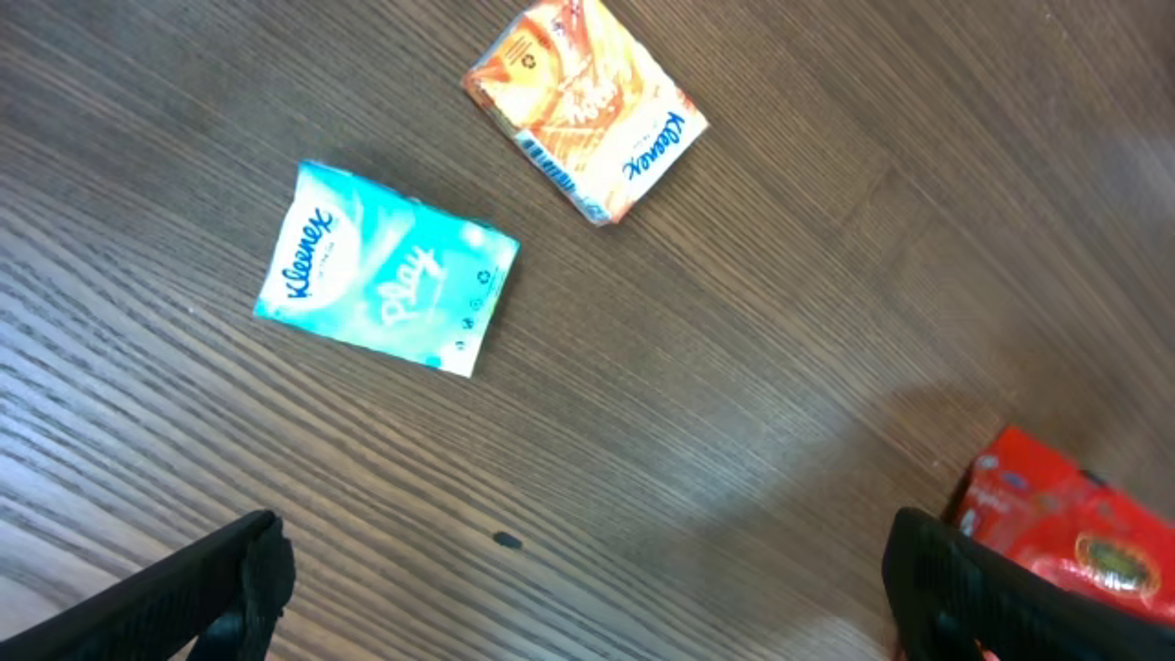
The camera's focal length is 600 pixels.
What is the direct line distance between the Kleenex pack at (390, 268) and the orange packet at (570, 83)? 9 cm
